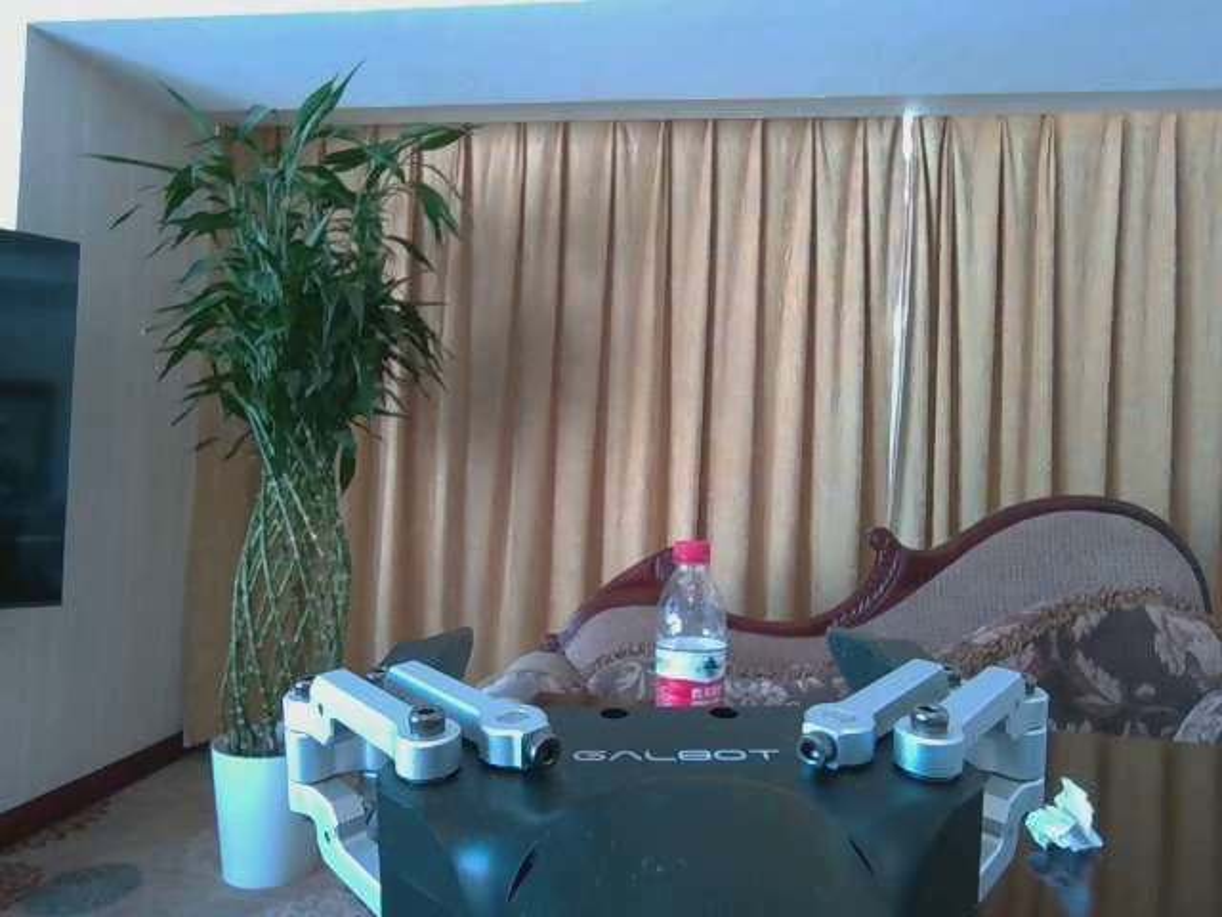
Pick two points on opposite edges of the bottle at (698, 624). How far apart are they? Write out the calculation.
Actual span ~ 5.8 cm
Edges: (659, 621), (725, 627)
Span in the image = sqrt((725 - 659)**2 + (627 - 621)**2) = 66 px
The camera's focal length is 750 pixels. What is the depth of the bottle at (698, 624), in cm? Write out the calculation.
Depth = focal length * actual span / span in the image = 750 * 5.8 / 66 = 65.9 cm
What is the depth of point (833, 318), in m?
2.564
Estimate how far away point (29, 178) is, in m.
2.094
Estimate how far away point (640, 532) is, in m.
2.603
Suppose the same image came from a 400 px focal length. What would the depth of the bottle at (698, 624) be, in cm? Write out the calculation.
Depth = focal length * actual span / span in the image = 400 * 5.8 / 66 = 35.2 cm
